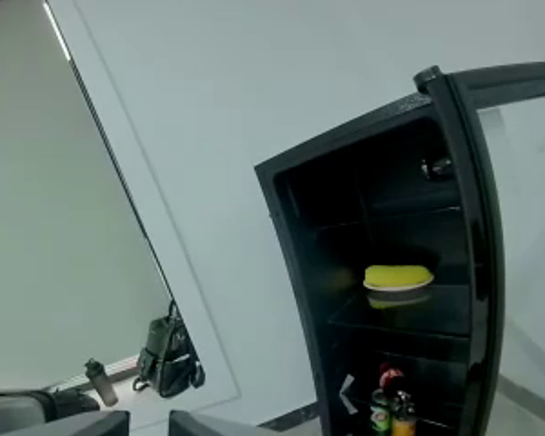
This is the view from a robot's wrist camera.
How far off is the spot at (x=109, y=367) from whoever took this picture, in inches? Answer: Depth: 38.2 in.
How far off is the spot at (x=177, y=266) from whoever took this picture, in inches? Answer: Somewhere near 35.5 in.
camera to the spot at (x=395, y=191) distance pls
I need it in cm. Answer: It's 73.8 cm away.
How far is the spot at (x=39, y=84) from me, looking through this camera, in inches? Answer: I'd estimate 35.7 in.
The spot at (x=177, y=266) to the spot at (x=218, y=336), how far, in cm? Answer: About 31.4 cm apart.
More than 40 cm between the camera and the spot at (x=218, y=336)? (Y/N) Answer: Y.
